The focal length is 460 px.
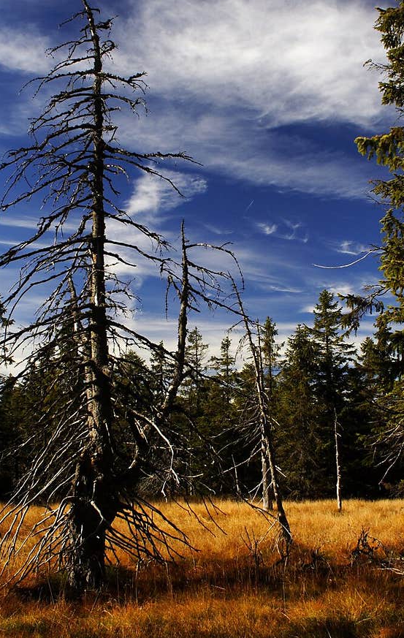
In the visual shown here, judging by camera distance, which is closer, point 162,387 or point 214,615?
point 214,615

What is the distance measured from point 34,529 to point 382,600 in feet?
16.8

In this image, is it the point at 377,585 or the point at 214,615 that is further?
the point at 377,585

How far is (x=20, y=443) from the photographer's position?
783 cm

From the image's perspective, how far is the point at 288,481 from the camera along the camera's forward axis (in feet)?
93.3

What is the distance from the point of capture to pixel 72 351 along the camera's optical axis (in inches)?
292

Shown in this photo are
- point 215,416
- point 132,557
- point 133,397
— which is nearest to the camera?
point 133,397

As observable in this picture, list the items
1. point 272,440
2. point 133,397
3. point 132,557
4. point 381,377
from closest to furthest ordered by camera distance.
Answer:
point 381,377 < point 133,397 < point 132,557 < point 272,440

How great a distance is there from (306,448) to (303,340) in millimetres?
6656

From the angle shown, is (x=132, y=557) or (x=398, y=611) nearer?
(x=398, y=611)

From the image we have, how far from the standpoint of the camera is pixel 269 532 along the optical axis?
401 inches

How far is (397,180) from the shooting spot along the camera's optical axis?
7.31m

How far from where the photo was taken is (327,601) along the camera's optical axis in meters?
6.70

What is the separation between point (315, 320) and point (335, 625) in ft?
80.8

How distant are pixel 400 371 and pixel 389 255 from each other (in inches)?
88.7

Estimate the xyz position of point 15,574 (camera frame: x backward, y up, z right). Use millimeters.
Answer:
(-7328, -4087, -2984)

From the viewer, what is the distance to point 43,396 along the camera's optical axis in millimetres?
7606

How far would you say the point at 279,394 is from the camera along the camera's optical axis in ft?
99.4

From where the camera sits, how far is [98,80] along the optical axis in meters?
7.77

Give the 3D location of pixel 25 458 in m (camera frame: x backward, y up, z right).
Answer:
(-9.50, -2.90, -3.67)

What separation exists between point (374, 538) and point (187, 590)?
14.5 ft

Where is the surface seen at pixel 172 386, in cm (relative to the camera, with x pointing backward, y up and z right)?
(-774, -114, -49)

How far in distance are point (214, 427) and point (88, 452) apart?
26.4 meters
